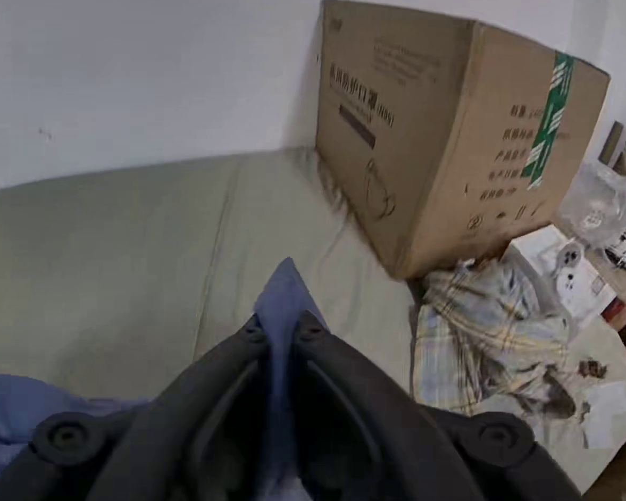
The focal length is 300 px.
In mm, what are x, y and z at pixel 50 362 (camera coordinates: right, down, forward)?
(-458, 234, 392)

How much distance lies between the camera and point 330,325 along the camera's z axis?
1.770 feet

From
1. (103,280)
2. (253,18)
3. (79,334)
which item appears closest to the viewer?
(79,334)

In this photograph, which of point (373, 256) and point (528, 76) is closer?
point (528, 76)

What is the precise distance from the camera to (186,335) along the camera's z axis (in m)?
0.49

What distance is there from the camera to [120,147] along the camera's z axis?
0.79 meters

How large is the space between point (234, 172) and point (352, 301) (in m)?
0.53

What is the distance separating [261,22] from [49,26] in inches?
24.85

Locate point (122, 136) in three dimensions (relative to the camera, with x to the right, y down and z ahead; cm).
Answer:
(-59.5, -33.6, 76.7)

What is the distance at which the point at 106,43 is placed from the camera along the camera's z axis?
551 mm

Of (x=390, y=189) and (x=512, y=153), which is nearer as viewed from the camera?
(x=512, y=153)

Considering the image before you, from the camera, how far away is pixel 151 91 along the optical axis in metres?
0.70

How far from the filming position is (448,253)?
60.1 centimetres

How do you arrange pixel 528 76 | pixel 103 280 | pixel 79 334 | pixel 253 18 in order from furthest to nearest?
pixel 253 18
pixel 103 280
pixel 79 334
pixel 528 76

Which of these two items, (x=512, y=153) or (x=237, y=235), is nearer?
(x=512, y=153)

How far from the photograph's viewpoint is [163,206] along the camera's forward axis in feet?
2.34

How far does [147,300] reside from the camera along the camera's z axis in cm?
52.5

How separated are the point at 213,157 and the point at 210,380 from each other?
93.4 cm

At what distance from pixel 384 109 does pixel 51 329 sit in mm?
794

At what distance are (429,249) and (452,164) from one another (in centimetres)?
19.2

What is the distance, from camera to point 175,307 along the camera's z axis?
526 mm

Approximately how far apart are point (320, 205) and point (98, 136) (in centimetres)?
72.7

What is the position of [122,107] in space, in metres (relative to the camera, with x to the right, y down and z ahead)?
(-0.568, -0.407, 0.702)
